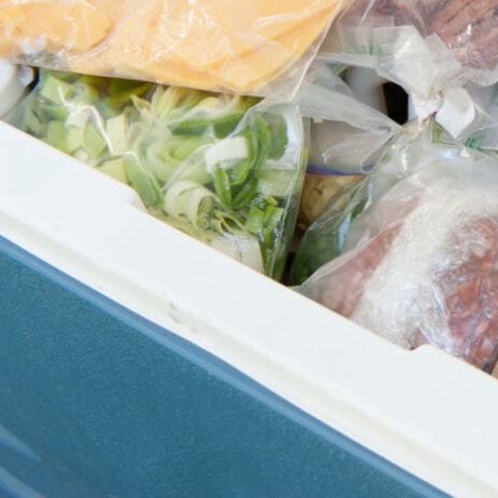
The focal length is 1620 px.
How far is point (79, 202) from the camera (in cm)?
66.7
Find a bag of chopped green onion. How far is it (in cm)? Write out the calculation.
Pixel: (184, 156)
Edges: (33, 89), (297, 208)
Span in the image = √((297 − 33)² + (208 − 89)²) = 290 px
Actual span ≈ 13.4 cm
Distance = focal length × actual span ÷ span in the image = 1620 × 13.4 ÷ 290 = 74.9 cm
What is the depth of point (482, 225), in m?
0.70
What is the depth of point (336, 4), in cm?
76.9
